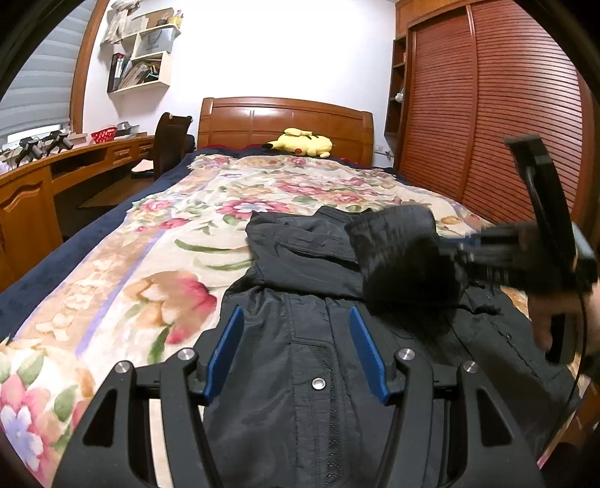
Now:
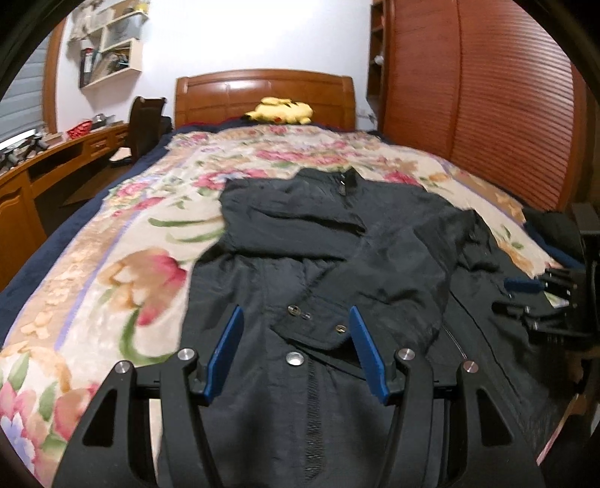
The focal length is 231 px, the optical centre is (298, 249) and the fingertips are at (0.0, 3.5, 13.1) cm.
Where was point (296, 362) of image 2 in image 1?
[319, 387]
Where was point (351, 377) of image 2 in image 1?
[366, 399]
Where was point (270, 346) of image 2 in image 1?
[296, 372]
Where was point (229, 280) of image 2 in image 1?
[259, 312]
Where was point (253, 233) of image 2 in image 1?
[280, 268]
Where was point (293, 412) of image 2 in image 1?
[316, 429]
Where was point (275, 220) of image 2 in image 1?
[300, 258]
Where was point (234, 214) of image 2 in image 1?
[262, 248]
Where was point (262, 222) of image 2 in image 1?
[288, 259]
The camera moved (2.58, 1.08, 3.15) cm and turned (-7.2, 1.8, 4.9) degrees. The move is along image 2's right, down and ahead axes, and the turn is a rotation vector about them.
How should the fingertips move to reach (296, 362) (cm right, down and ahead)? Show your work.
Match in image 1: (319, 387)
Lens distortion: too large to triangulate
Depth by eye ≈ 17.8 cm
Right of the camera ≈ -0.1 cm
Down from the camera ≈ 9.6 cm
From the fingertips = (right, down, depth) - fingertips = (-0.1, 9.6, 17.8) - (0.0, 3.5, 13.1) = (-0.1, 6.1, 4.7) cm
If I closed now, would that point be between the fingertips? no
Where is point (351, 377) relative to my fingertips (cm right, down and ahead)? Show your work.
Match in image 1: (366, 399)
Lens distortion: too large to triangulate
Depth by eye ≈ 15.9 cm
Right of the camera ≈ 4.2 cm
Down from the camera ≈ 10.2 cm
From the fingertips = (right, down, depth) - fingertips = (4.2, 10.2, 15.9) - (0.0, 3.5, 13.1) = (4.2, 6.7, 2.8) cm
If I closed now, would that point be between the fingertips? no
